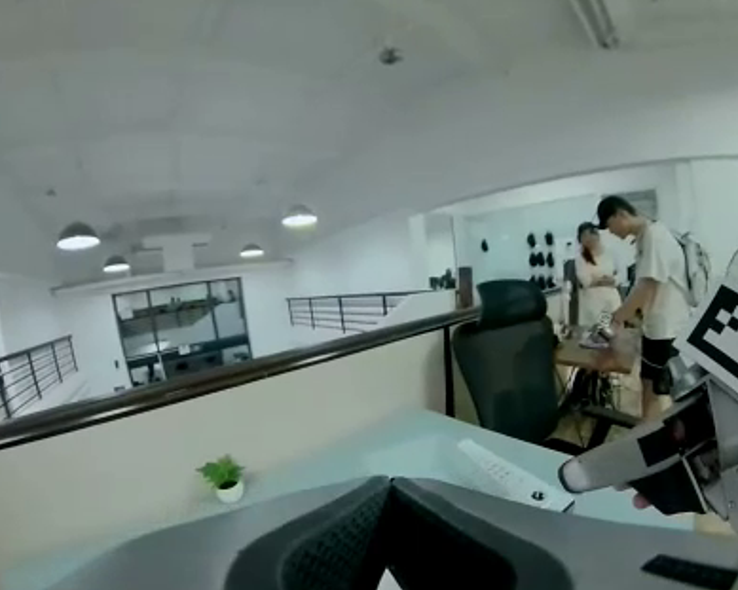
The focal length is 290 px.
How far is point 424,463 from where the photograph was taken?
0.595m

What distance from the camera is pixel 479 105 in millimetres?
3048

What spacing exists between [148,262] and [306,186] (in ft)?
11.971

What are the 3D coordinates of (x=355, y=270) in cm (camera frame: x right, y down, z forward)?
(-26.6, -49.7, 575.3)

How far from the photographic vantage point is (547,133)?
257.0 centimetres

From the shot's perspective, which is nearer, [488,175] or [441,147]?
[488,175]

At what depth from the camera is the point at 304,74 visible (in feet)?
9.358

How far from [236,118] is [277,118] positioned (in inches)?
21.15

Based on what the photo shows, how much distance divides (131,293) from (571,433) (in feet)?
25.120

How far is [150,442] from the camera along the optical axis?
1.542 ft

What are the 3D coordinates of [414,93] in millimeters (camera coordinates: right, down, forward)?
(558, -2652, 3424)

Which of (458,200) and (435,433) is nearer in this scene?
(435,433)

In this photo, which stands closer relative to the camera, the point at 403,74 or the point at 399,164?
the point at 403,74

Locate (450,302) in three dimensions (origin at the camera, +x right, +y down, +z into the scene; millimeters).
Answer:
(998, 81, 3437)

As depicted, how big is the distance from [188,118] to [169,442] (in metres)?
4.010

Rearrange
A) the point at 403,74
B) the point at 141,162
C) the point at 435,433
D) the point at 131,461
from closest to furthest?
the point at 131,461, the point at 435,433, the point at 403,74, the point at 141,162

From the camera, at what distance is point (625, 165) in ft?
6.891

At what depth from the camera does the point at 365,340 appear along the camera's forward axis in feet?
2.816

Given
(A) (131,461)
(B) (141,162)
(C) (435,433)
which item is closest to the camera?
(A) (131,461)

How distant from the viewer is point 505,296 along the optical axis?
40.09 inches

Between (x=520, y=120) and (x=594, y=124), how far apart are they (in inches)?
31.21

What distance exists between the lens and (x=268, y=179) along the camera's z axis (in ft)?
16.637

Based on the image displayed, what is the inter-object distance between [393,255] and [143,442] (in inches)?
186.57
